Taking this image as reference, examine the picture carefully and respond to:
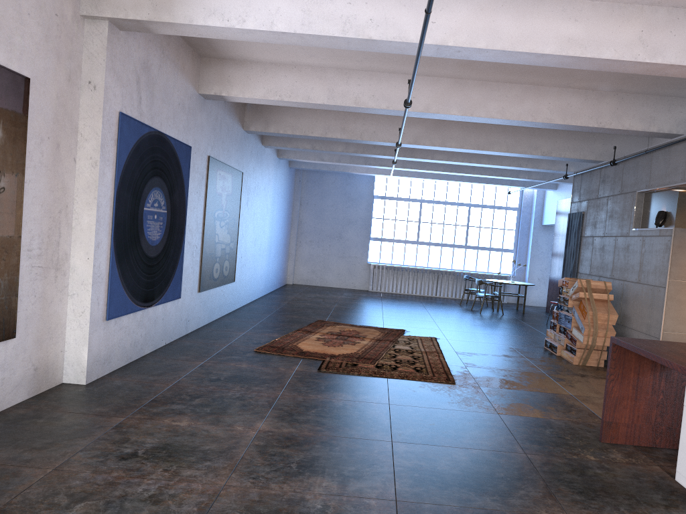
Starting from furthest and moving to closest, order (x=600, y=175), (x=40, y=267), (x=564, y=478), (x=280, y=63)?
1. (x=600, y=175)
2. (x=280, y=63)
3. (x=40, y=267)
4. (x=564, y=478)

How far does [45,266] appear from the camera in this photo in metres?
5.26

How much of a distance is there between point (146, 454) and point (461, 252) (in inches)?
604

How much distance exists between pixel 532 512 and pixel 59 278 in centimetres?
453

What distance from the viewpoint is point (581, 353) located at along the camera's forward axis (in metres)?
9.00

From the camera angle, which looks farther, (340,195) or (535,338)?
(340,195)

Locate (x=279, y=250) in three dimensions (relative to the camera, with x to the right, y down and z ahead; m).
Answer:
(-2.47, -0.54, 16.57)

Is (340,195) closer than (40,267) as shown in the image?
No

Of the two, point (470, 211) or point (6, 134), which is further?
point (470, 211)

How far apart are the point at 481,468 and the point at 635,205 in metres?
6.21

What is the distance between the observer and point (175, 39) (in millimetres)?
7305

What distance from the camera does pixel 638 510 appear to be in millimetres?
3956

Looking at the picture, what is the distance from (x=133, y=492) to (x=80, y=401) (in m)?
2.01

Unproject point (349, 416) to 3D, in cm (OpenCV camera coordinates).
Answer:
(-17, 135, 546)

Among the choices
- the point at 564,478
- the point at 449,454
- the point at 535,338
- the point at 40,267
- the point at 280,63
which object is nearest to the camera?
the point at 564,478

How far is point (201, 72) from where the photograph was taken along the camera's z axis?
832 cm

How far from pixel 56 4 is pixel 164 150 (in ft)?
7.56

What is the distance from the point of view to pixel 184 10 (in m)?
5.44

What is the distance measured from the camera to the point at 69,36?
209 inches

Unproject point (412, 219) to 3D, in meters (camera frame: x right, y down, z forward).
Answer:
(1.39, -1.60, 18.68)

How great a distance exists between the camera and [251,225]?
12615 mm

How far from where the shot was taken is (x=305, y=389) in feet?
20.6

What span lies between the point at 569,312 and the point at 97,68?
7545 millimetres
